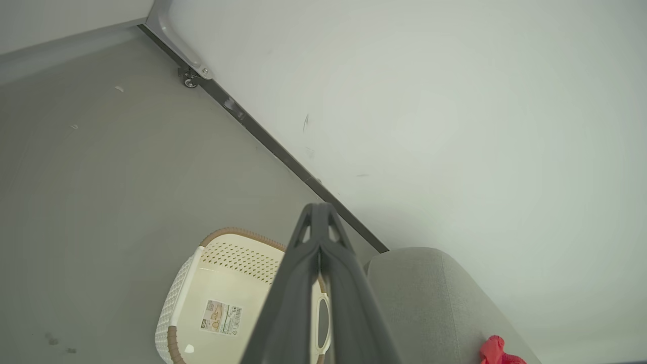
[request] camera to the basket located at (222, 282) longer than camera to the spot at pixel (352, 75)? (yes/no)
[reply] no
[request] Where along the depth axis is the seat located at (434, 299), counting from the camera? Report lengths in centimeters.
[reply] 61.6
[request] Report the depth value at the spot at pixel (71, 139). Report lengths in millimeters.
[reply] 464
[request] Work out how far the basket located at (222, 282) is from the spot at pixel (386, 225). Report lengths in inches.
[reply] 27.5
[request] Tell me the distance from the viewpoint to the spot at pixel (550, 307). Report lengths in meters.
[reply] 1.142
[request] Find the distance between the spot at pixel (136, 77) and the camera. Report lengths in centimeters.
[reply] 63.1
